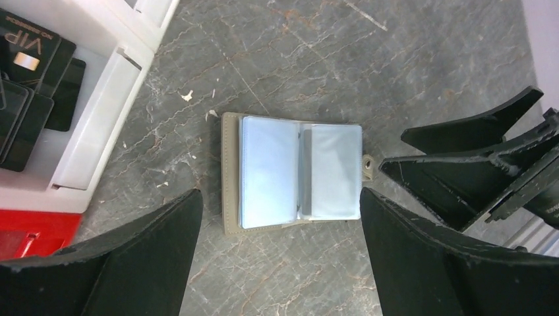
<question>Is the card at [58, 123] on the left or right of the gripper as seen in the photo?</question>
<answer>Left.</answer>
